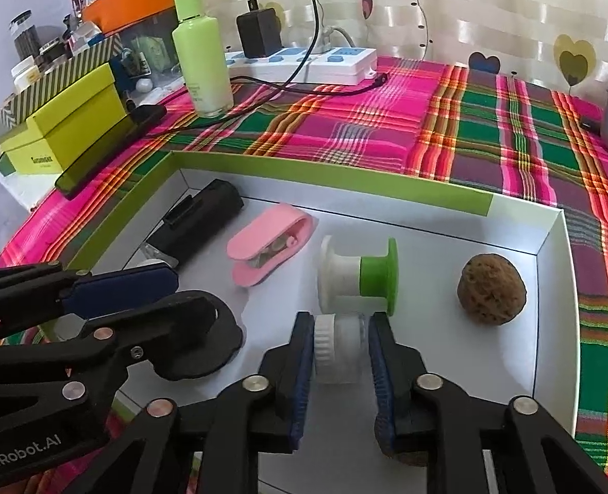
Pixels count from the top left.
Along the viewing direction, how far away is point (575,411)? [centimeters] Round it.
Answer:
6 centimeters
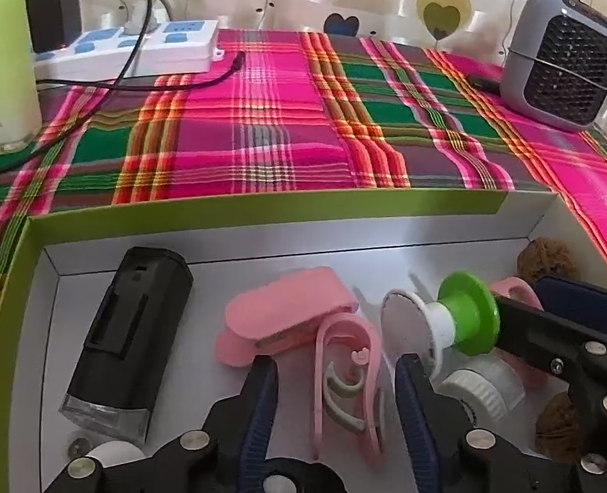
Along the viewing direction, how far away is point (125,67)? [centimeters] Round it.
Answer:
24 centimeters
